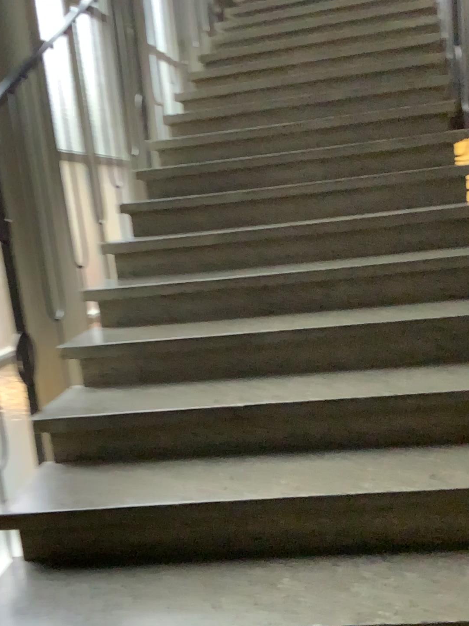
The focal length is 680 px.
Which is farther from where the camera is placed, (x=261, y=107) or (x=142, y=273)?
(x=261, y=107)

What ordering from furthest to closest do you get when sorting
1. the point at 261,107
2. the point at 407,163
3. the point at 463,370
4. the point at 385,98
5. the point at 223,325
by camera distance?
the point at 261,107, the point at 385,98, the point at 407,163, the point at 223,325, the point at 463,370

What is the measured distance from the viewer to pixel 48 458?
211 cm

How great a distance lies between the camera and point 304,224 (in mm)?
2976

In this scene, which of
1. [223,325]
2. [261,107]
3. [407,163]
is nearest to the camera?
[223,325]

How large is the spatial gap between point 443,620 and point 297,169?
2315mm

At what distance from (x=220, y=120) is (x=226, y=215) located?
1.08 m

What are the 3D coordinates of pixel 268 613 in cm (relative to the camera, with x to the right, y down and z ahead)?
(8, 66, 149)

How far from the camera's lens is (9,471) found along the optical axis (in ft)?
6.75

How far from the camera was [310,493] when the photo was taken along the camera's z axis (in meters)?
1.73

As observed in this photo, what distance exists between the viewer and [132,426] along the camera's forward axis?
2071 mm

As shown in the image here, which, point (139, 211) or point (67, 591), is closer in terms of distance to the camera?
point (67, 591)

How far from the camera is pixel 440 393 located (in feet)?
6.41

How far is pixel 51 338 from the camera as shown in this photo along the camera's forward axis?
315 centimetres

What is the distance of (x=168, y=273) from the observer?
289 cm

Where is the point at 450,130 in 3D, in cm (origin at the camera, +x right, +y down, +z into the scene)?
(102, -86, 326)

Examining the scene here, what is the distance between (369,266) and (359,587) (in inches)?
52.2

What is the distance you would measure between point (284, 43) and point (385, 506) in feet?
13.2

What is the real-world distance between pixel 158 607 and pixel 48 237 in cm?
186

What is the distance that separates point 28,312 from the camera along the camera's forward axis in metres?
3.12

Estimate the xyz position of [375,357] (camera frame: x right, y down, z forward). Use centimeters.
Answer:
(47, 15, 227)

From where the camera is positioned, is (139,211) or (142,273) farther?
(139,211)

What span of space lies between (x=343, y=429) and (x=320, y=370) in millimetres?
299
